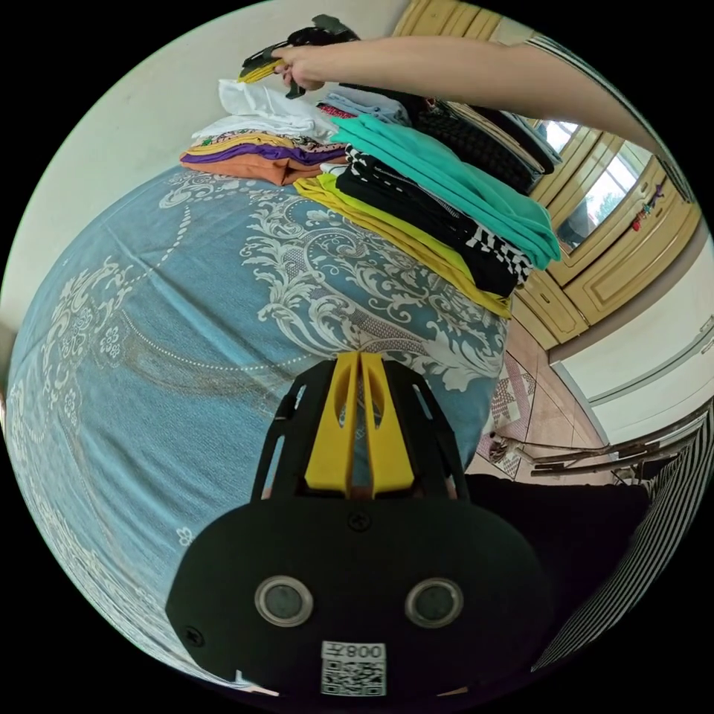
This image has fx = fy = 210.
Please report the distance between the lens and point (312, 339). 0.229 metres.
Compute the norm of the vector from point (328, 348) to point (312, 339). 0.021 metres.
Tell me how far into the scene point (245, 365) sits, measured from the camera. 0.202 metres.
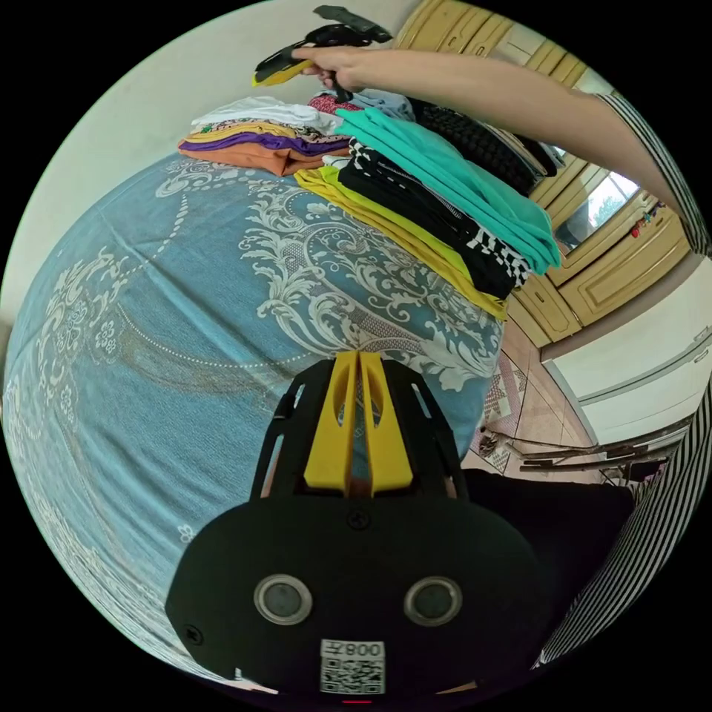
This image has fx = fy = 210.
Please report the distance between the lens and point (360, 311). 0.255 metres.
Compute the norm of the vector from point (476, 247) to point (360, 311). 0.214 metres.
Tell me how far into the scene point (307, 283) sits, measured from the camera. 0.251 metres.
